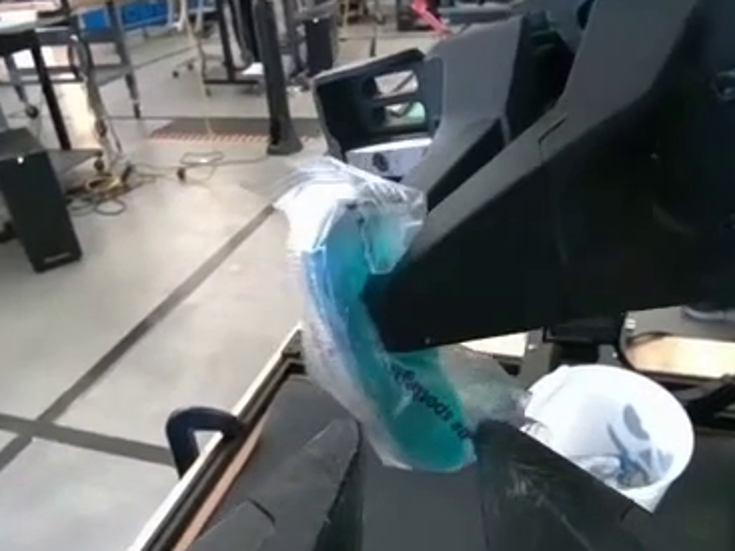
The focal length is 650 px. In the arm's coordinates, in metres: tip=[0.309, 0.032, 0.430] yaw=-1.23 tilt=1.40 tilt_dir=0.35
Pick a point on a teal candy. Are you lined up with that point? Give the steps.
Teal candy: pixel (401, 381)
Spot straight below the gripper: (428, 453)
Error right in the picture: about -0.003 m
Error up in the picture: about 0.003 m
Picture right, in the arm's axes = (cos(yaw), sin(yaw)) = (cos(-1.23), sin(-1.23)) = (0.334, -0.942)
Picture up, in the arm's axes = (-sin(yaw), cos(yaw)) = (0.942, 0.334)
Move = error right * picture right + error up * picture up = -0.003 * (0.334, -0.942) + 0.003 * (0.942, 0.334) = (0.002, 0.004) m
New position = tip + move = (0.309, 0.032) + (0.002, 0.004) = (0.311, 0.036) m
Length of the move = sqrt(0.002^2 + 0.004^2) = 0.004 m
Lined up (within 0.02 m)? 0.004 < 0.02, so yes
